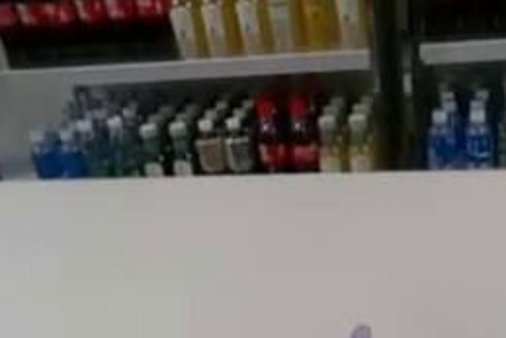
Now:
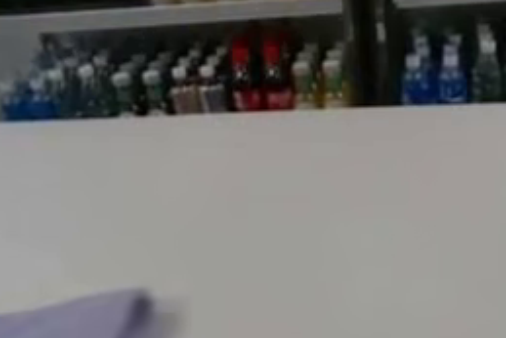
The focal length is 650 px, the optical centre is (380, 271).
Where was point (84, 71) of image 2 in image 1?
[113, 122]
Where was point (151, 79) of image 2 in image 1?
[177, 130]
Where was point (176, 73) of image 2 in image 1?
[203, 125]
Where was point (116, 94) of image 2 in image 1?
[143, 145]
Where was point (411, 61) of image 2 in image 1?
[437, 116]
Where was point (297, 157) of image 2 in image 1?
[321, 225]
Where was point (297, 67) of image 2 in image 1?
[323, 120]
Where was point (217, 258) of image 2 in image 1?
out of view
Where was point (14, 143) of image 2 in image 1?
[33, 204]
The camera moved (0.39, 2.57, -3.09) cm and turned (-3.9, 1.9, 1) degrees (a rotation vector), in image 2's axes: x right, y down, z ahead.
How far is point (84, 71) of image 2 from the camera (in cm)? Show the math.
In image 1: (113, 122)
Lens distortion: small
Without the rotation = (113, 122) rotated by (3.9, -1.9, -1) degrees = (79, 77)
Disparity in y = 77 - 71 = 6 px, too small to triangulate
Estimated depth ≈ 151.8 cm
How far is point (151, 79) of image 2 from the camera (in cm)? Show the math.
In image 1: (177, 130)
Lens distortion: small
Without the rotation = (177, 130) rotated by (3.9, -1.9, -1) degrees = (146, 85)
Disparity in y = 85 - 79 = 6 px, too small to triangulate
Estimated depth ≈ 151.1 cm
